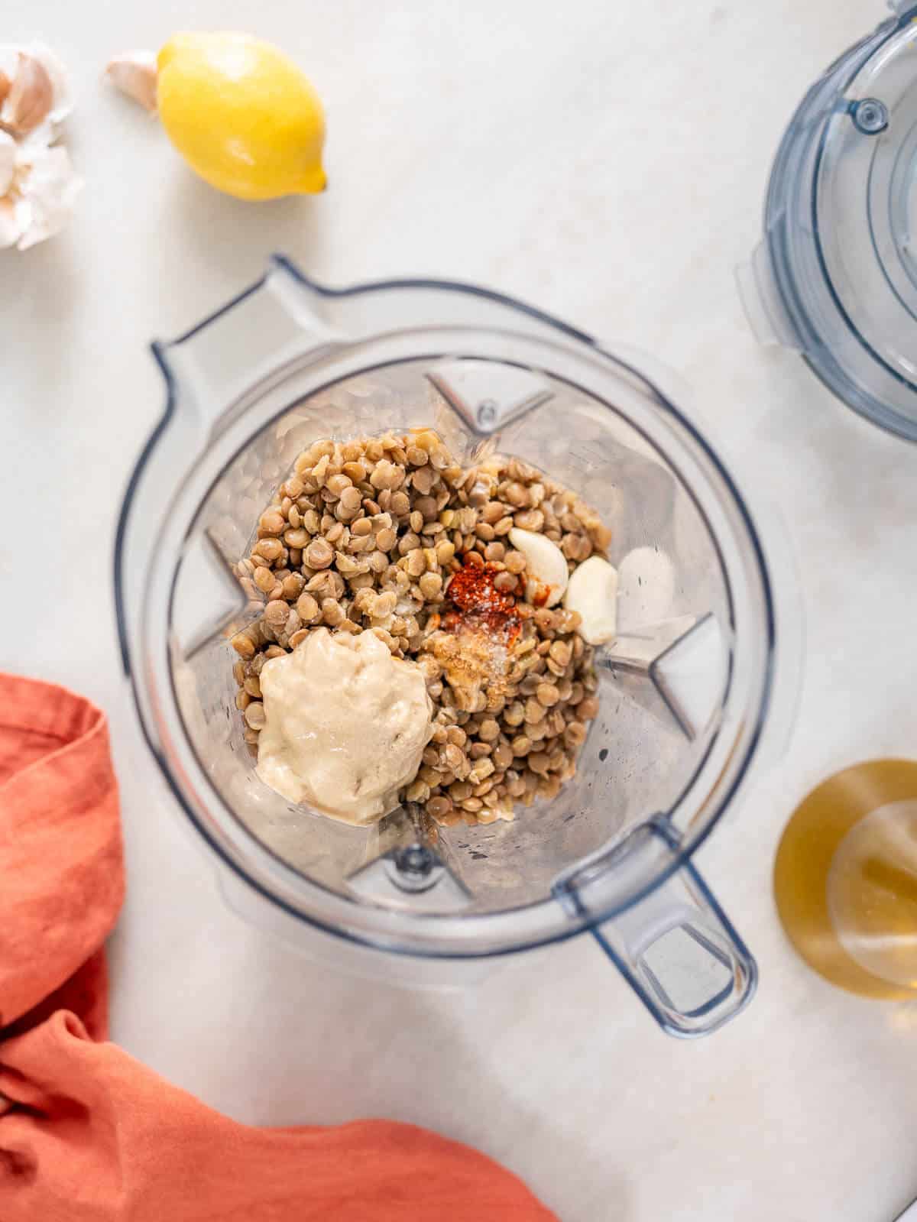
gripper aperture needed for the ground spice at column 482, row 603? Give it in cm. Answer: Around 2.9 cm
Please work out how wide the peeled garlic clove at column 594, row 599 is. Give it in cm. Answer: Around 1.8 cm
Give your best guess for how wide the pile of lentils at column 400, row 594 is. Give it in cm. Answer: Around 13.6 cm
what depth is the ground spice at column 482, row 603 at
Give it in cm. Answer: Around 56.3 cm
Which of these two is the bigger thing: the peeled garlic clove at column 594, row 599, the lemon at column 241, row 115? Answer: The lemon
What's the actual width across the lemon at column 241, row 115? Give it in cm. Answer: Around 5.0 cm
